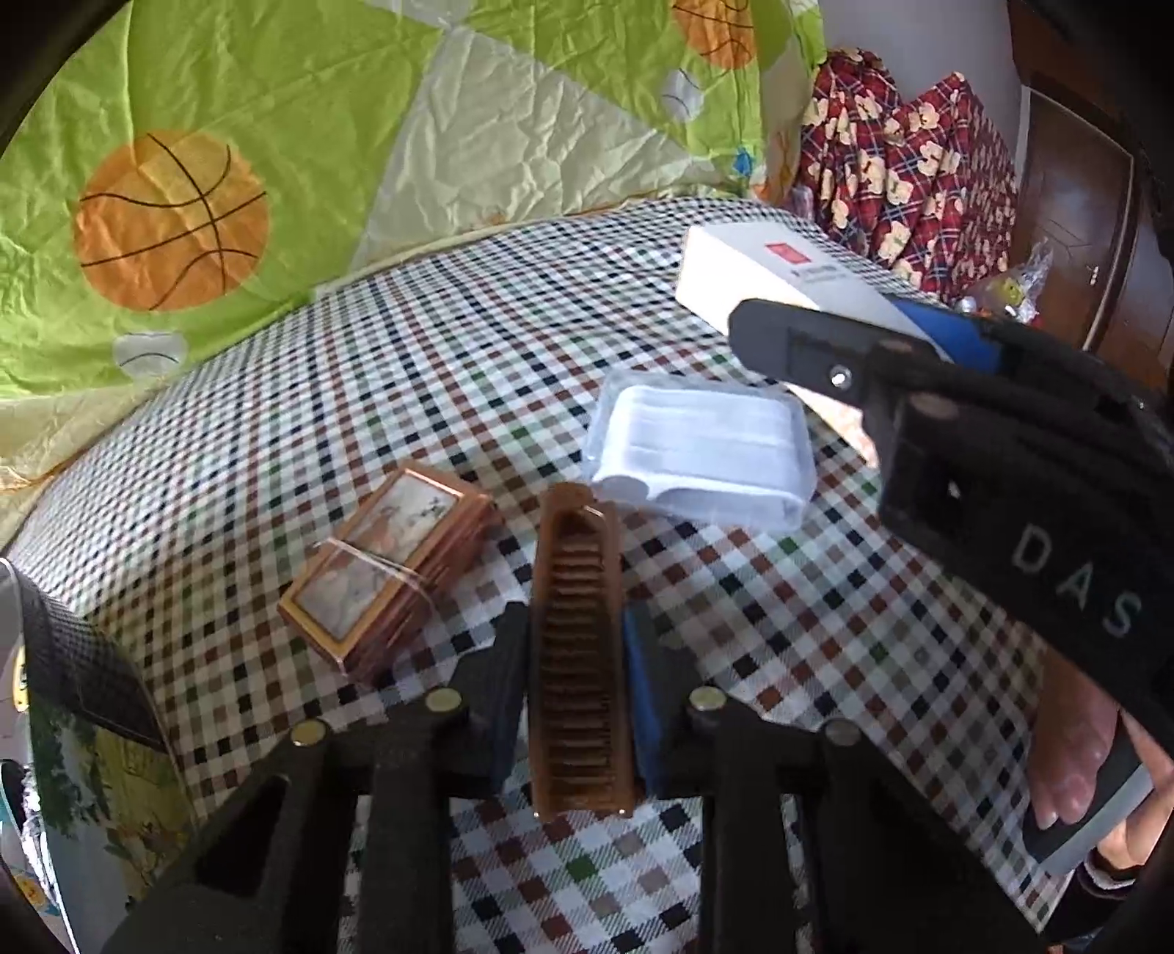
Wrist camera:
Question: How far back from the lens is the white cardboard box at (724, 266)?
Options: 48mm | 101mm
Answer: 101mm

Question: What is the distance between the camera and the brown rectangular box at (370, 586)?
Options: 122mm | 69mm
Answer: 122mm

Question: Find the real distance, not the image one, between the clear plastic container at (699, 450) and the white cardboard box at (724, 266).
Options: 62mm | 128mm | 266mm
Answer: 62mm

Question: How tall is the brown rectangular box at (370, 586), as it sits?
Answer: 18mm.

